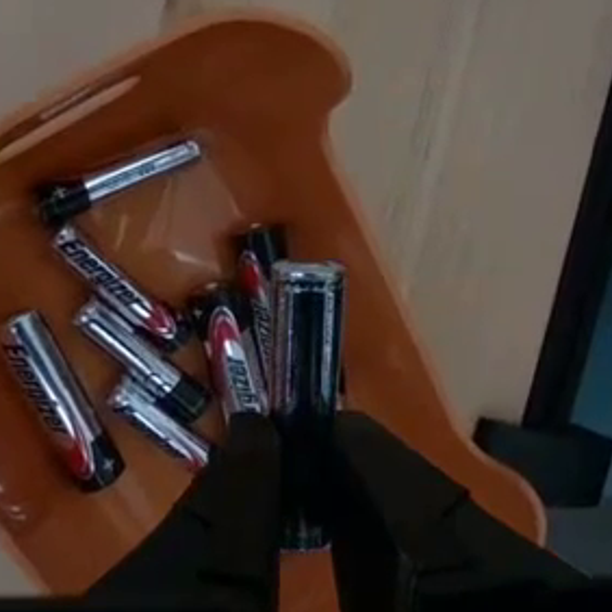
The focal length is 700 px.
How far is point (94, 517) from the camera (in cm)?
18.3
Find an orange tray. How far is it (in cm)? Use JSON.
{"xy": [222, 98], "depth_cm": 16.5}
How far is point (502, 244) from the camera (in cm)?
22.5
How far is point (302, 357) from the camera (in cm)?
9.3
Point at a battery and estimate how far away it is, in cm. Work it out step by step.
Pixel: (33, 359)
Edges: (11, 317), (105, 484)
Apparent span = √((105 − 11)² + (484 − 317)²) = 192 px
Physical span ≈ 4.8 cm
Depth = focal length × physical span / apparent span = 700 × 4.8 / 192 = 17.5 cm
